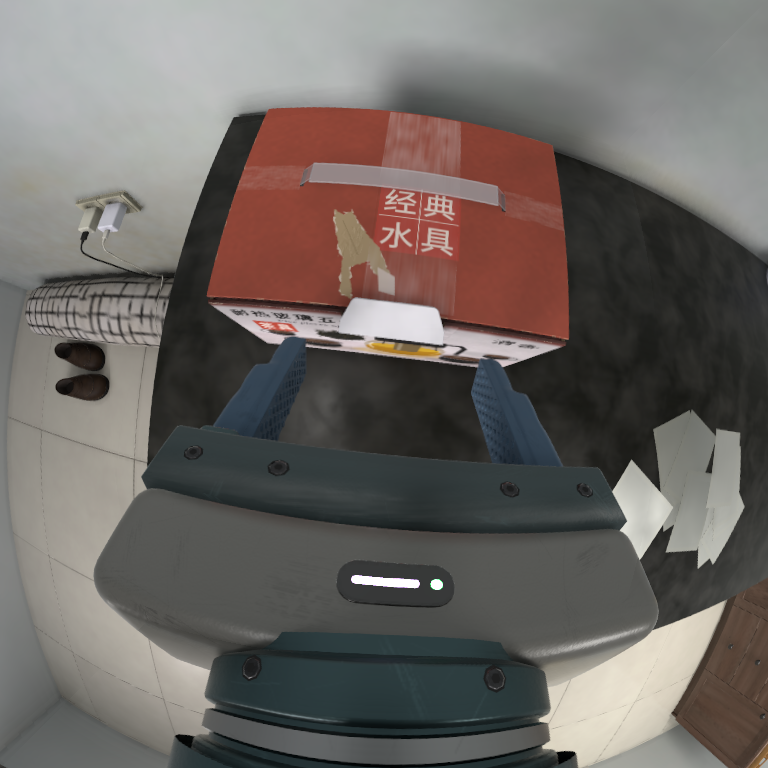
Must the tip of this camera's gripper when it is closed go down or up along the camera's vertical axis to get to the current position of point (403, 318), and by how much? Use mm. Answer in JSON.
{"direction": "up", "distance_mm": 24}

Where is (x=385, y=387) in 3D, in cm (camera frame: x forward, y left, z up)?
(29.8, -0.1, -0.3)

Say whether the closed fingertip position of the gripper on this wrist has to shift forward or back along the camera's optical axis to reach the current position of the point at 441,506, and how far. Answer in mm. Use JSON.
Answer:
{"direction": "back", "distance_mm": 97}

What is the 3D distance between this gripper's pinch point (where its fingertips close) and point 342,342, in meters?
0.106

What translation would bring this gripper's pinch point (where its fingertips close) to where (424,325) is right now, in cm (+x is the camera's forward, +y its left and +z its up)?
(0.9, -1.7, 2.1)

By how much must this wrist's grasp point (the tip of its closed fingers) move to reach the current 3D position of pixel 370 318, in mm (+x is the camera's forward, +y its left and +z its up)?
(8, 10, 24)

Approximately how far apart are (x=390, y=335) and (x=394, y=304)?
16 mm

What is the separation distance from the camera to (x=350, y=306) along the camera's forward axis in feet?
0.556

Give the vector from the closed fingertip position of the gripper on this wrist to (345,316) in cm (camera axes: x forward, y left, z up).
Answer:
(0.8, 2.3, 2.5)

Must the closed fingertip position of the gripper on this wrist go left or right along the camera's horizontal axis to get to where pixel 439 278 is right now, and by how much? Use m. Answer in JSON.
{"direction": "right", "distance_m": 0.026}

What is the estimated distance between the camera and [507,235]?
182 millimetres

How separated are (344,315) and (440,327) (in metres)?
0.049

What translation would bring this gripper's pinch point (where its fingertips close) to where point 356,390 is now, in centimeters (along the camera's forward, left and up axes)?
(13.3, 2.7, -1.4)

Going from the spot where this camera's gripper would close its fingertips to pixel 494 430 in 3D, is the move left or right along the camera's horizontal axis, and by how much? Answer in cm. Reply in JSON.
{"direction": "right", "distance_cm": 3.8}

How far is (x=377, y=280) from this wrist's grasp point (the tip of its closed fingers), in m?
0.048

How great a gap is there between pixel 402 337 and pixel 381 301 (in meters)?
0.022

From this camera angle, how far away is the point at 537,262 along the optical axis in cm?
18.2

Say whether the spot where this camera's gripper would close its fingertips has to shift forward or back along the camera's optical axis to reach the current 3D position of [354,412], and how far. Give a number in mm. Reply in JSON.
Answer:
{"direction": "forward", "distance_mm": 132}

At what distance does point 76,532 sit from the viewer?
3.144ft

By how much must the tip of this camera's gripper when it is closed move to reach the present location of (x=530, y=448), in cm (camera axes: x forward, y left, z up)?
(-6.0, -4.3, -2.9)
